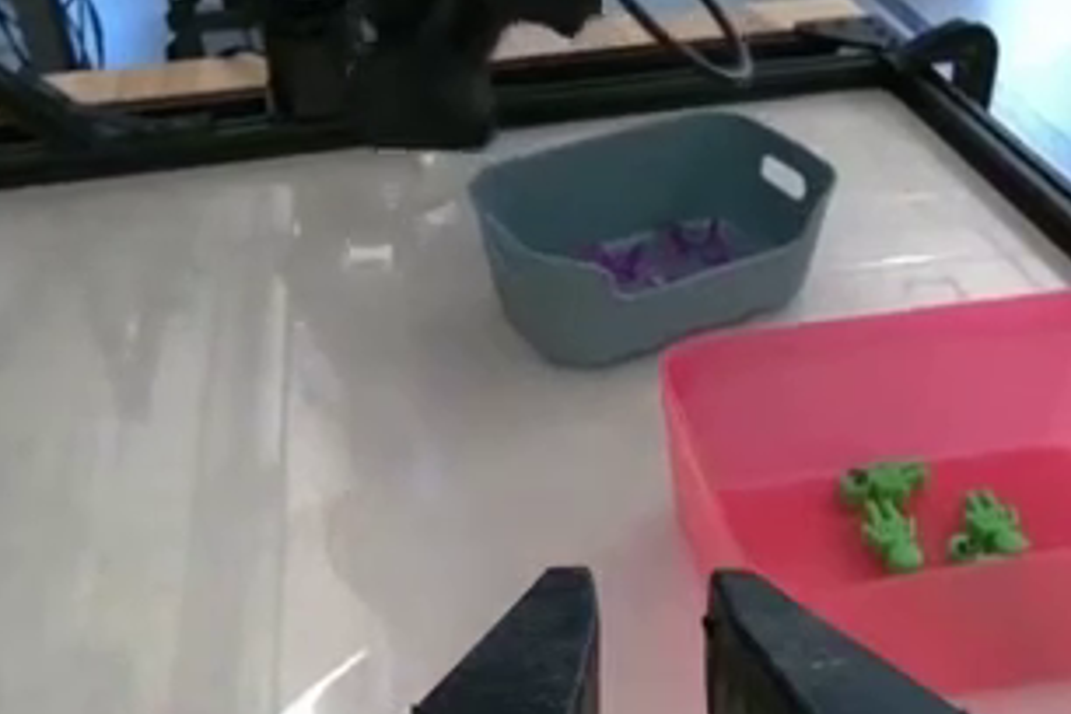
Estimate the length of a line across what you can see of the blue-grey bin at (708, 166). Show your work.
Actual size ≈ 16.5 cm
Edges: (493, 279), (831, 189)
Size in pixels = sqrt((831 - 493)^2 + (279 - 189)^2) = 350 px
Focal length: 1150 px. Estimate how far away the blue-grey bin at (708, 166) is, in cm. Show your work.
Distance = focal length * actual size / size in pixels = 1150 * 16.5 / 350 = 54.2 cm
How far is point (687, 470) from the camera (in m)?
0.366
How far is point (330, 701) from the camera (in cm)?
36.6
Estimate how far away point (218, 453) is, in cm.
46.8
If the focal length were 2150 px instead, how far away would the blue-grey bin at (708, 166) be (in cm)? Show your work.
Distance = focal length * actual size / size in pixels = 2150 * 16.5 / 350 = 101.4 cm
